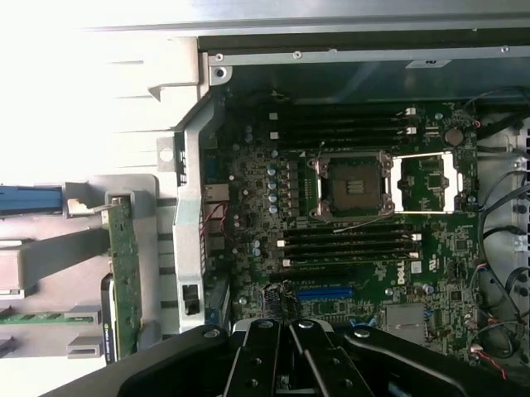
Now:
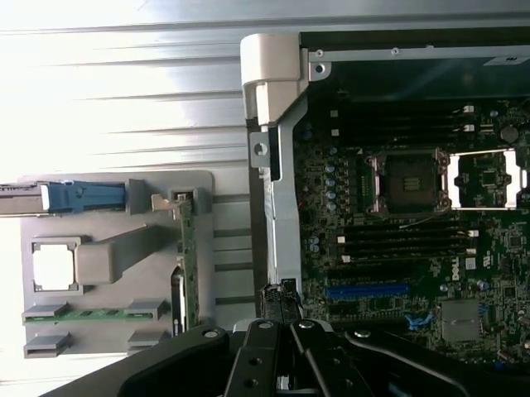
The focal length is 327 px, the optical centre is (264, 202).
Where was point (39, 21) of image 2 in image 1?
out of view
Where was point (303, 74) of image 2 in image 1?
[203, 79]
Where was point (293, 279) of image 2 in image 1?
[195, 286]
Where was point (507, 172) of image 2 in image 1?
[445, 175]
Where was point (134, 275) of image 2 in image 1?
[78, 278]
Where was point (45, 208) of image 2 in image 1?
out of view
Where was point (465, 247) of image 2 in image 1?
[409, 251]
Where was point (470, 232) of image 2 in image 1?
[413, 236]
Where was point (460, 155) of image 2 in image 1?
[401, 158]
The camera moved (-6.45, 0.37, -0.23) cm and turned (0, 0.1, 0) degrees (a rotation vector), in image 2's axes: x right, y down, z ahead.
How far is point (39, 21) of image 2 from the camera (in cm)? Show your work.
In image 1: out of view, so can't triangulate
Depth ≈ 36.7 cm
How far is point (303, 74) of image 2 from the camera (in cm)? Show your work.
In image 1: (203, 79)
Lens distortion: small
Corrected for the turn = (203, 79) rotated by (0, -0.1, 0) degrees = (202, 79)
Shift in x = 202 - 303 = -101 px
Pixels from centre = 202 - 264 = -62 px
Depth = (focal length · move right - pixels from centre · move ahead) / shift = (327 · (-6.45) - (-62) · (-0.23)) / (-101) = (-2109.15 - 14.26) / (-101) = -2123.41 / (-101) = 21.0 cm
